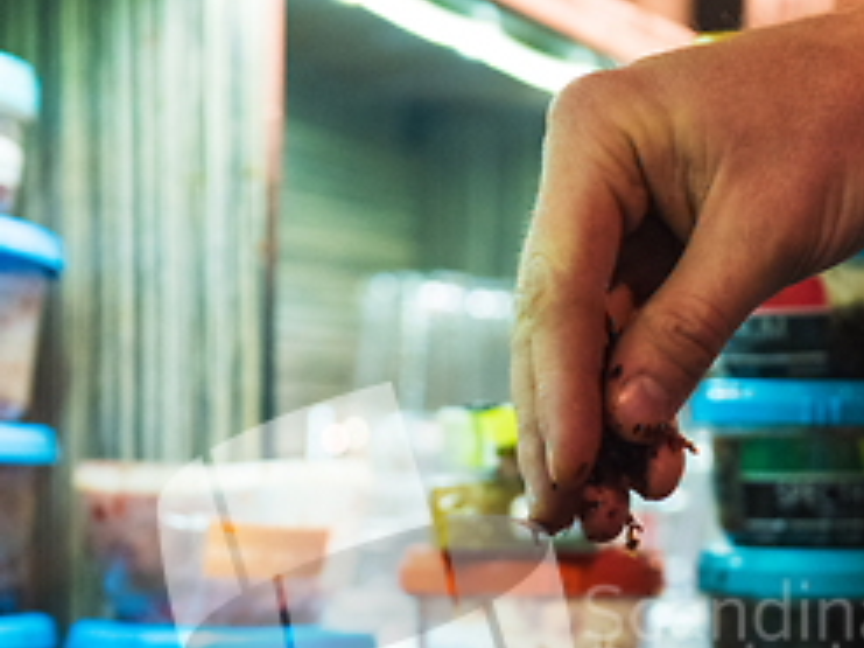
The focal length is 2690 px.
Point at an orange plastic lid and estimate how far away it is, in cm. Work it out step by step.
Position in the image: (529, 576)
Edge pixels: (400, 576), (662, 576)
Size in the image = 662 - 400 = 262 px
Physical size ≈ 9.8 cm
Depth = focal length * physical size / size in the image = 2690 * 9.8 / 262 = 100.6 cm
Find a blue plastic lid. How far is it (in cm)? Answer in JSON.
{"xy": [211, 646], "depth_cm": 100.8}
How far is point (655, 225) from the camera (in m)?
0.751
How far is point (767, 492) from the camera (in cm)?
100.3
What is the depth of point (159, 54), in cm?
108.6
